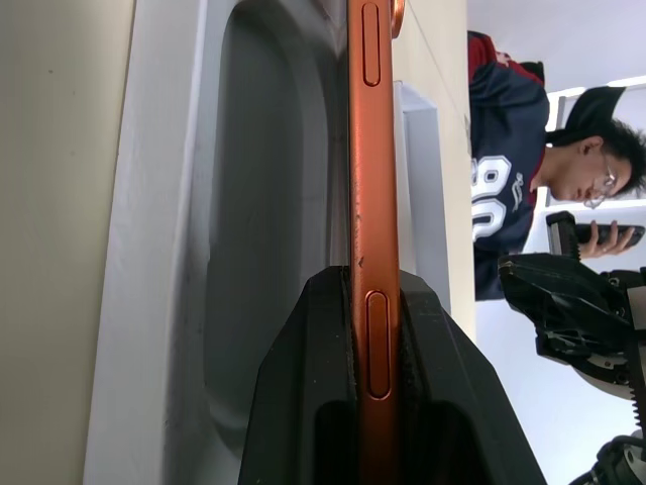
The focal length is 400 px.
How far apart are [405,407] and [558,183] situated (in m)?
1.165

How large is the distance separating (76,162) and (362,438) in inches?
3.08

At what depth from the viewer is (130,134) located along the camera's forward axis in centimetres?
8.9

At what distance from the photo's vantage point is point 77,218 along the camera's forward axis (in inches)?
3.24

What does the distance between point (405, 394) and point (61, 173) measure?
7.9 cm

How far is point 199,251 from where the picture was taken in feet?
0.262

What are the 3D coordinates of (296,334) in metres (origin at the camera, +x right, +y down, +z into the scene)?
(-0.004, 0.015, 0.066)

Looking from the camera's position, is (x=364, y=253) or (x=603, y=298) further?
(x=603, y=298)

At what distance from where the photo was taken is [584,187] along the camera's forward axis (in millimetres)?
1021

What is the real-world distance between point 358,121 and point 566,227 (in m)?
0.191

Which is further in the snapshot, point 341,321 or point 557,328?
point 557,328

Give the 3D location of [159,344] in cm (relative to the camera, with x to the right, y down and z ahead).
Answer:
(-3.1, 1.9, 7.5)

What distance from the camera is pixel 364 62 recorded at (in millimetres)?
76

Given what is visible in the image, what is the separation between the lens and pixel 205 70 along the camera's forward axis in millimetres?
83

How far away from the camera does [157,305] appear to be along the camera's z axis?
0.253ft

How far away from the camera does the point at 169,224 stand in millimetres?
78

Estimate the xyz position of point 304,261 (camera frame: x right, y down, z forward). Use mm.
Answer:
(-6, 6, 134)

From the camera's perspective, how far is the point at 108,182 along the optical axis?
8.8 centimetres

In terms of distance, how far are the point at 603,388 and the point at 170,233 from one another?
21.8 cm

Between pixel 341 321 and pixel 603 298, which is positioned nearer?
pixel 341 321

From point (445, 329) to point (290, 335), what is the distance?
0.084ft
